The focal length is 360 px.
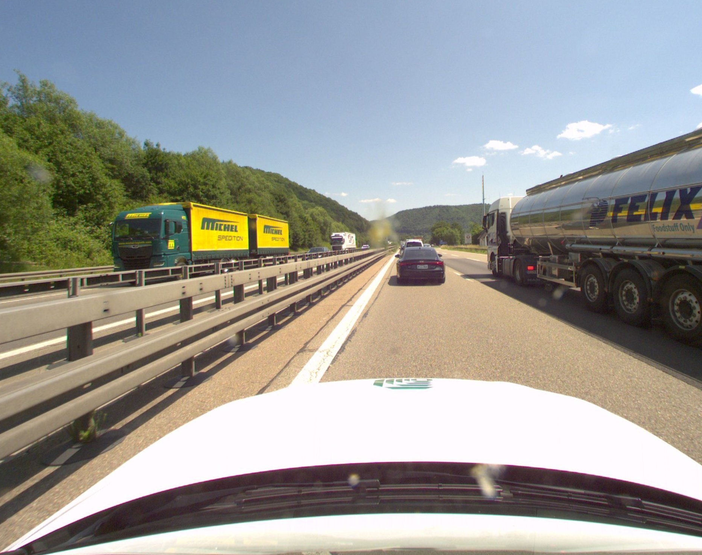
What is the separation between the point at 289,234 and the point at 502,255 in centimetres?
2469

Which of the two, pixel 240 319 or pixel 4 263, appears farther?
pixel 4 263

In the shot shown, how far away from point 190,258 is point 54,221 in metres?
18.5

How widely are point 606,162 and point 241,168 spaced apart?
2719 inches

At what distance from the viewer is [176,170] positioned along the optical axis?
49.5m

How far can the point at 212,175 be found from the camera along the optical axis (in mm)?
53942

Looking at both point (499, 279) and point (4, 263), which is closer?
point (499, 279)

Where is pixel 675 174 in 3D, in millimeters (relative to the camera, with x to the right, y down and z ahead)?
(5135, -1587, 5002)

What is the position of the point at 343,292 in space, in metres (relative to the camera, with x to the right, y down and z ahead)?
(-0.17, 0.45, 11.86)

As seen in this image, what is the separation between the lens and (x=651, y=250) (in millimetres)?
5578

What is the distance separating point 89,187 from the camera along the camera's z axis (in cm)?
3439

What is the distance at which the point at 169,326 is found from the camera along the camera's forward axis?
409cm

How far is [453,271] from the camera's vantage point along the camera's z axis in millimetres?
19350

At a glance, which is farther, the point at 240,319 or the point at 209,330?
the point at 240,319

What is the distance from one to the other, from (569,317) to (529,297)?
105 inches

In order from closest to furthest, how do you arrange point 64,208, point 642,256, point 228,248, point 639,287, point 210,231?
point 639,287
point 642,256
point 210,231
point 228,248
point 64,208

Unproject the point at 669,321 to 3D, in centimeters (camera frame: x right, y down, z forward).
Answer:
(502, 71, 522)

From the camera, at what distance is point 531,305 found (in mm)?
8338

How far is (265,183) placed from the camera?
2959 inches

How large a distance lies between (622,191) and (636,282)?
1.81 meters

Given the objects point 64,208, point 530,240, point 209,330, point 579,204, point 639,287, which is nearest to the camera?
point 209,330

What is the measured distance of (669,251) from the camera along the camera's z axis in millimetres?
5209

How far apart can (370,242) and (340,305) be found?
1388 inches
